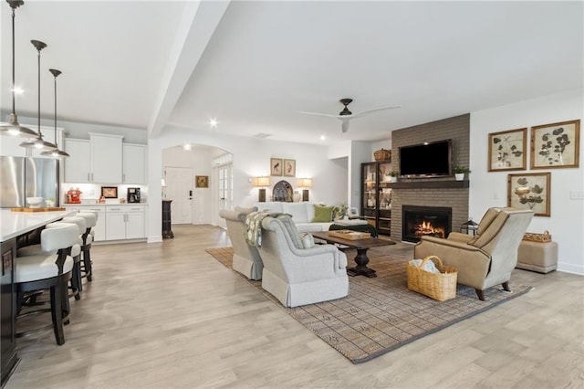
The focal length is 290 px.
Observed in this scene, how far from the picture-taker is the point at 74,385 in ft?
5.96

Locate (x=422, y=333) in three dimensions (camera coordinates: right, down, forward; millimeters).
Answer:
(1091, 1168, 2475)

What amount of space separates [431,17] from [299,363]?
2.98 m

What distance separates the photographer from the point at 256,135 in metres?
7.90

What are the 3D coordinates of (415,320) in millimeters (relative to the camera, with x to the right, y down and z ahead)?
(1143, 1168, 2725)

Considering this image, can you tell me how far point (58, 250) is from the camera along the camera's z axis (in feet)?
7.44

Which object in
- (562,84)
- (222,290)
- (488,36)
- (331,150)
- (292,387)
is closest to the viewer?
(292,387)

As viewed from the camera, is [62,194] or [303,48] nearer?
[303,48]

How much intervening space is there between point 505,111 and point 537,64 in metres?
1.85

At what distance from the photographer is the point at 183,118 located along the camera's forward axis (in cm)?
616

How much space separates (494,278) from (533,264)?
1.83m

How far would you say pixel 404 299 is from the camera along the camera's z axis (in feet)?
10.8

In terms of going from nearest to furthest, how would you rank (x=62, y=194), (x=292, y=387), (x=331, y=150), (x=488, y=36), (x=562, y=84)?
(x=292, y=387)
(x=488, y=36)
(x=562, y=84)
(x=62, y=194)
(x=331, y=150)

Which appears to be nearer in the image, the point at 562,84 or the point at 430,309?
the point at 430,309

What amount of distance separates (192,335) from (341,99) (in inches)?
154

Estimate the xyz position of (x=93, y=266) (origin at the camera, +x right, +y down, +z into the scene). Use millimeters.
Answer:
(-3129, 1129, 4648)

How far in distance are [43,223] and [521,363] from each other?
3.84 metres

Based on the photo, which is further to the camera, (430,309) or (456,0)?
(430,309)

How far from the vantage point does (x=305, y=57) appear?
331cm

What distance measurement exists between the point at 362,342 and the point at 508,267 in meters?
2.30

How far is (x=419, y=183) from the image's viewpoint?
6.48 metres

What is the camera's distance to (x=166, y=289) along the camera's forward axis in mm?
3584

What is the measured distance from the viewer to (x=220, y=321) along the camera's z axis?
8.93ft
